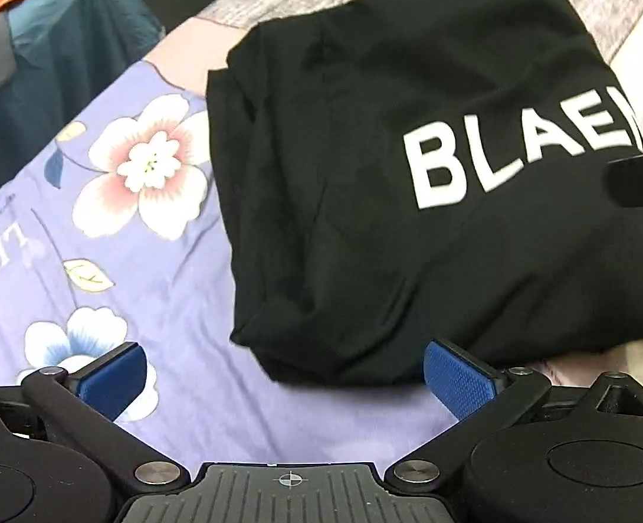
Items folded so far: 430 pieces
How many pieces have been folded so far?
430 pieces
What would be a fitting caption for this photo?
A robot gripper reaches toward dark and floral fabrics laid out below it.
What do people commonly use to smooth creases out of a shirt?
A clothes iron
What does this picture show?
A gripper with blue pads is over a black cloth with white letters, which lies on a lilac fabric printed with flowers.
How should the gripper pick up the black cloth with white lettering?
Pinch a fold or edge of the fabric gently and lift slowly so it doesn't snag or drag the cloth beneath.
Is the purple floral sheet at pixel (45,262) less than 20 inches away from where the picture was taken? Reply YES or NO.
YES
